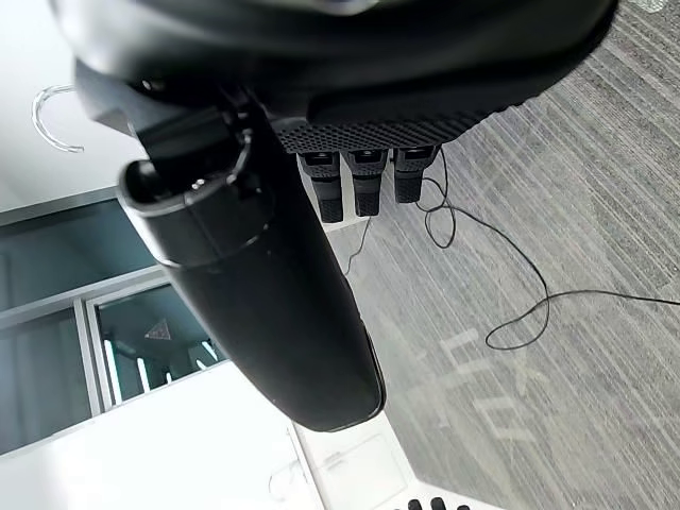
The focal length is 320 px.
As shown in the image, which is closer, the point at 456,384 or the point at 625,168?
the point at 625,168

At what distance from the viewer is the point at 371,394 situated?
84 mm

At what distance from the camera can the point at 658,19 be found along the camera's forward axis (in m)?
0.54

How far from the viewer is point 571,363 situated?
90.4 cm

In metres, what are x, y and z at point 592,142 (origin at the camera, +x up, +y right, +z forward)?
(0.269, 0.555, 0.703)

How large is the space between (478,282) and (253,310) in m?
1.21

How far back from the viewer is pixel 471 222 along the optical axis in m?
1.11

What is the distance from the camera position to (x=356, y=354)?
0.252 ft

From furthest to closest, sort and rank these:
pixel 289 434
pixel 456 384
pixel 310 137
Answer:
pixel 289 434 → pixel 456 384 → pixel 310 137

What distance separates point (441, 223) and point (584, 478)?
0.94 metres

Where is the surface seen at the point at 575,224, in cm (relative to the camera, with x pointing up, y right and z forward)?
(9.9, 57.8, 78.6)

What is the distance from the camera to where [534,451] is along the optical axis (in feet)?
3.74

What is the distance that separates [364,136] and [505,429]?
150.9cm

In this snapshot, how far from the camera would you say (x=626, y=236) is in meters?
0.70

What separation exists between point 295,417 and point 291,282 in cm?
4.3

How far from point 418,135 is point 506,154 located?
964 millimetres

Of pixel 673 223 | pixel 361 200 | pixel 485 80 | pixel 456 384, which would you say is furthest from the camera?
pixel 456 384

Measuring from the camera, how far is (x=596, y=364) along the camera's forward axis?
0.84m

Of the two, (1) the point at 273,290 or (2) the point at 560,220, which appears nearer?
(1) the point at 273,290

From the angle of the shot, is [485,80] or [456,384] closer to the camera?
[485,80]

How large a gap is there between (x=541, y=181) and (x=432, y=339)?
95.7 cm

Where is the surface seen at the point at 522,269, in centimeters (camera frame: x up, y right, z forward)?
(-1.3, 54.7, 96.2)

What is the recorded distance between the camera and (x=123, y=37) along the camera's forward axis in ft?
0.14
